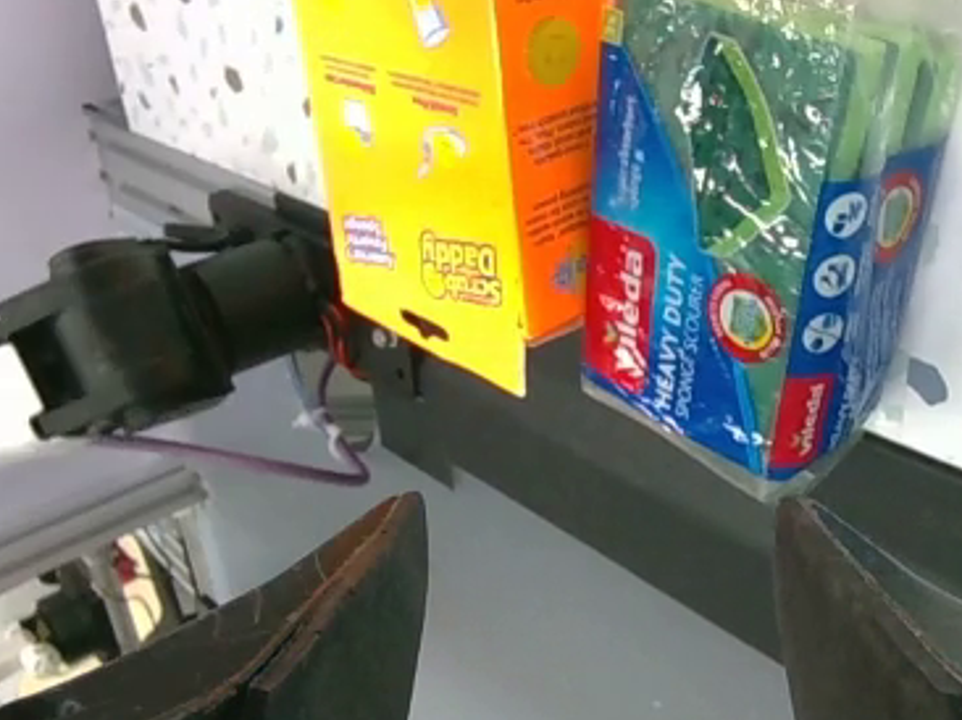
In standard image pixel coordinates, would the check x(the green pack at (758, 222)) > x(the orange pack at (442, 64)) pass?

yes

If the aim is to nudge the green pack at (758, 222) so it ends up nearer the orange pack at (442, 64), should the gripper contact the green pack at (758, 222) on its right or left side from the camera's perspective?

right

